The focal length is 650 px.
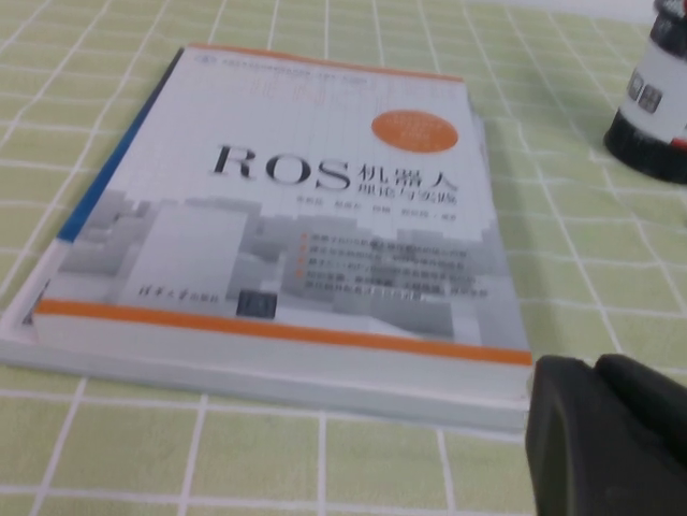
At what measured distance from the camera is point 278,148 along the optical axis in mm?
366

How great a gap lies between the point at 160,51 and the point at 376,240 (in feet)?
1.02

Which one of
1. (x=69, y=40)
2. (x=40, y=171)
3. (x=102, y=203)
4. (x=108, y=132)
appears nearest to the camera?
(x=102, y=203)

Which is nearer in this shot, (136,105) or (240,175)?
(240,175)

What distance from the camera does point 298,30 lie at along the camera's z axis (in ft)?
1.95

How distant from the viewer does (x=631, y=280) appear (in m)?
0.36

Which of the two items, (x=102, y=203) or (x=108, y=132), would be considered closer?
(x=102, y=203)

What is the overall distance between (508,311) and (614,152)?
0.818ft

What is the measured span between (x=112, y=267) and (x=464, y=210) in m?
0.17

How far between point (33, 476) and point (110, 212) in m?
0.12

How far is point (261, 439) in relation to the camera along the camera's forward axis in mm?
261

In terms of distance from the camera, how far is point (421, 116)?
413mm

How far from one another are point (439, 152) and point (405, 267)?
4.35 inches

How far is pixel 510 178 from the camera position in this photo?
435 millimetres

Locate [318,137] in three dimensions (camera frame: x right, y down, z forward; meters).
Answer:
(-0.011, -0.076, 0.381)

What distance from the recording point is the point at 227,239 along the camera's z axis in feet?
0.99

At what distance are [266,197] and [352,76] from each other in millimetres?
157

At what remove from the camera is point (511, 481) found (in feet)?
0.85

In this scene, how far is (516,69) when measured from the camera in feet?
1.91

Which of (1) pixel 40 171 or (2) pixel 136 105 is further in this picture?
(2) pixel 136 105

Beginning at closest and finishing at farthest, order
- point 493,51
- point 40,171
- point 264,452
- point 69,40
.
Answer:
1. point 264,452
2. point 40,171
3. point 69,40
4. point 493,51

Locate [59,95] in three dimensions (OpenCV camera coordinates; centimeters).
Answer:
(-19.1, -11.8, 45.2)

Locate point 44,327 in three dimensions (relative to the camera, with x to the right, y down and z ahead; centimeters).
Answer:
(-11.6, 2.4, 26.1)
